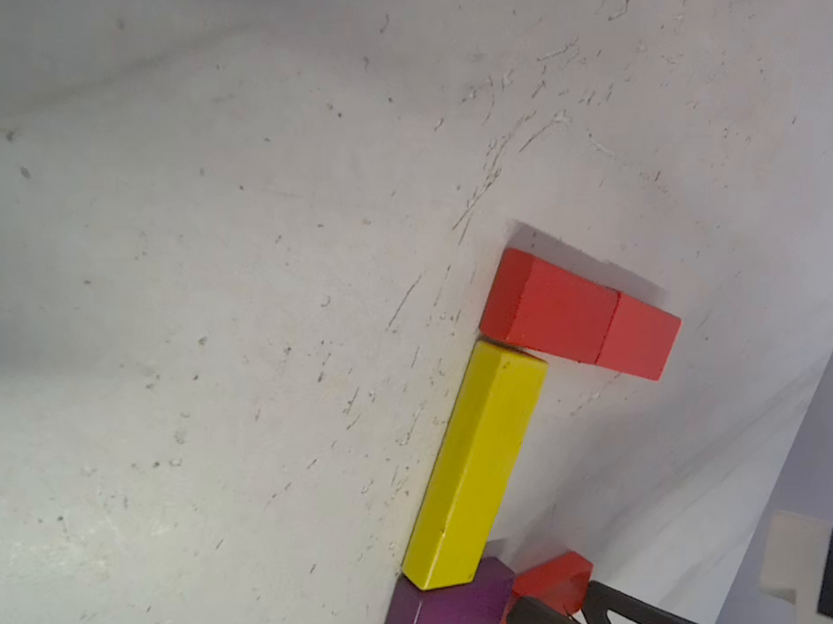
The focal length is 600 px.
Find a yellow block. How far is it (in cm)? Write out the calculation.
Pixel: (504, 376)
Edges: (431, 588), (513, 350)
Apparent span = sqrt((513 - 431)**2 + (588 - 350)**2) = 252 px
Actual span ~ 8.9 cm
Depth = focal length * actual span / apparent span = 600 * 8.9 / 252 = 21.2 cm
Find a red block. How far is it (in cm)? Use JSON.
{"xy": [546, 310], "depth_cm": 21.1}
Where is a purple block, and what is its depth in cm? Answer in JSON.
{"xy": [433, 620], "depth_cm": 23.3}
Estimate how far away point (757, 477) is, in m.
0.495
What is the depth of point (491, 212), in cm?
19.7
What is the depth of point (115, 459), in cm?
14.5
